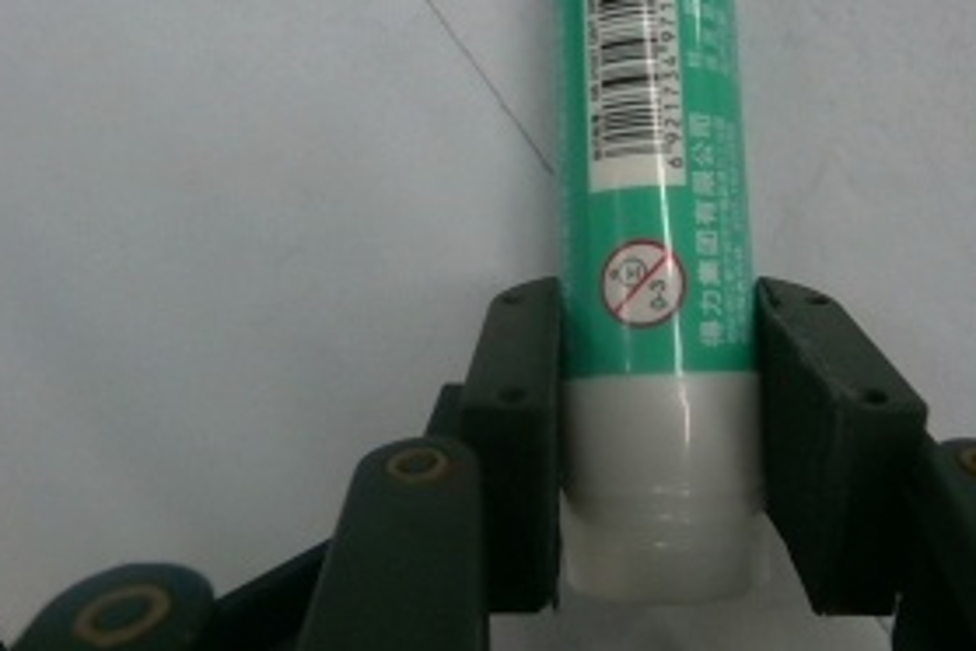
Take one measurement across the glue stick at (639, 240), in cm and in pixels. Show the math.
Real size ≈ 2.0 cm
Opposite edges: (566, 242), (748, 239)
Size in pixels = √((748 - 566)² + (242 - 239)²) = 182 px
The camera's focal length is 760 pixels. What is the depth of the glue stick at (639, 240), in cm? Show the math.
Distance from the camera = focal length × real size / size in pixels = 760 × 2.0 / 182 = 8.4 cm
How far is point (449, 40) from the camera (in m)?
0.12
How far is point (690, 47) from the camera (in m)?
0.09
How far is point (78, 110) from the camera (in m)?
0.12
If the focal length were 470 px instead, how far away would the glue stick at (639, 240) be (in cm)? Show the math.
Distance from the camera = focal length × real size / size in pixels = 470 × 2.0 / 182 = 5.2 cm
